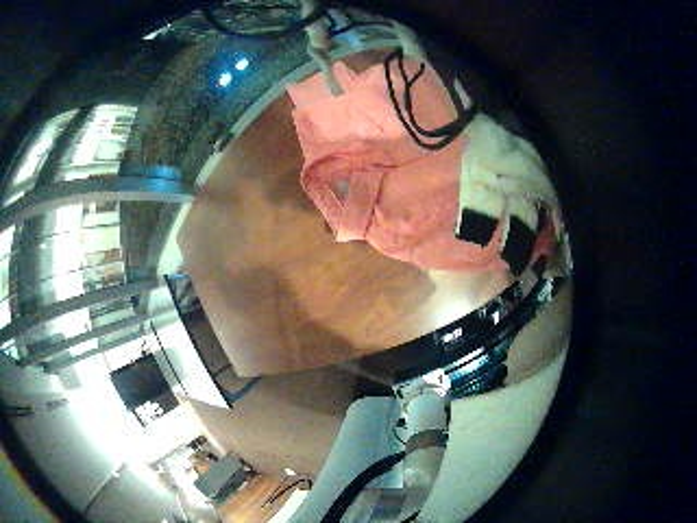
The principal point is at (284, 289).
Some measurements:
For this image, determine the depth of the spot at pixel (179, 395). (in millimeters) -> About 4447 millimeters from the camera.
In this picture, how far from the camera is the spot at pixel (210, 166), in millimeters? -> I'd estimate 812 millimeters.
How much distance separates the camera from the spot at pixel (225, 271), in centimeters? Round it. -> It's 44 centimeters away.
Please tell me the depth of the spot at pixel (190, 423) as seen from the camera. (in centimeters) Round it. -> Somewhere near 437 centimeters.
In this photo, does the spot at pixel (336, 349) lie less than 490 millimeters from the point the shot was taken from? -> yes
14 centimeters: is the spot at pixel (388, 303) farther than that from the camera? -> yes
